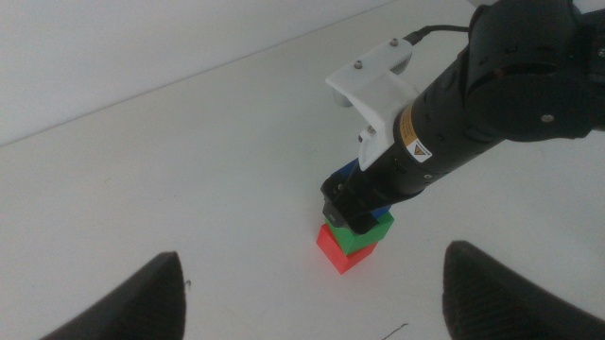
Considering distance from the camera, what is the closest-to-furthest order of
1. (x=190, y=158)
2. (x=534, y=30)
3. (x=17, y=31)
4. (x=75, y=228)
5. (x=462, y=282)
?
(x=462, y=282), (x=534, y=30), (x=17, y=31), (x=75, y=228), (x=190, y=158)

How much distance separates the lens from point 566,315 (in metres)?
0.078

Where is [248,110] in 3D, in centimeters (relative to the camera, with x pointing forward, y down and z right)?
(66.8, -9.3, -8.4)

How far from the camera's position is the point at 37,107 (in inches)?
21.77

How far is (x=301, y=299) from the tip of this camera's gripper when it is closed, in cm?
39.7

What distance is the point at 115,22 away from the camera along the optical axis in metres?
0.528

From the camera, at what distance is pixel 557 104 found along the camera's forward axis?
20.8cm

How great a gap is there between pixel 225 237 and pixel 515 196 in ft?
1.304

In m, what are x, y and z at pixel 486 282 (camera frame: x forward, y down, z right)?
(0.093, 0.025, 0.040)

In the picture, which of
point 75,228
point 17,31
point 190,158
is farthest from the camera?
point 190,158

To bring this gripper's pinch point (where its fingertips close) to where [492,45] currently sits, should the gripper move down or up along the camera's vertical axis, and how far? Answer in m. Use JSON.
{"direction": "up", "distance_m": 0.094}

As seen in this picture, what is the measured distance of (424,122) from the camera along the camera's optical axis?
0.270 m

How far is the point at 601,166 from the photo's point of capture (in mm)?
628

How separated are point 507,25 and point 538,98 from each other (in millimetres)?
41

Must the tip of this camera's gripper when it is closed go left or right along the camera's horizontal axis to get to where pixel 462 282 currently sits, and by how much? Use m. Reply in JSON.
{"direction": "right", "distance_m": 0.035}

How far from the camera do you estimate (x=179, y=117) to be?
649 mm

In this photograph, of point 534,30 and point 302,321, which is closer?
point 534,30

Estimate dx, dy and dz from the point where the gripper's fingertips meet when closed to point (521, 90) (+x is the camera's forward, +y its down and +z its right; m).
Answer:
(0.088, -0.070, 0.102)

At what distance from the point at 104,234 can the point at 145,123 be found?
185 millimetres

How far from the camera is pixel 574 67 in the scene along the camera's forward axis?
0.201 m

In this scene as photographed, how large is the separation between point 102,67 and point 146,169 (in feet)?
0.476

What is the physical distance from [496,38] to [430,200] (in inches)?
15.42

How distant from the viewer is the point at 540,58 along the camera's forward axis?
0.659ft

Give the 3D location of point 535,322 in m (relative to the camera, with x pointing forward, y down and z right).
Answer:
(0.077, 0.027, 0.042)

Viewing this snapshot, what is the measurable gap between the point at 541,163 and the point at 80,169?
0.649m

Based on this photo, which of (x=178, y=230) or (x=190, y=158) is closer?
(x=178, y=230)

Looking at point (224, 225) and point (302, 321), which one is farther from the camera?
point (224, 225)
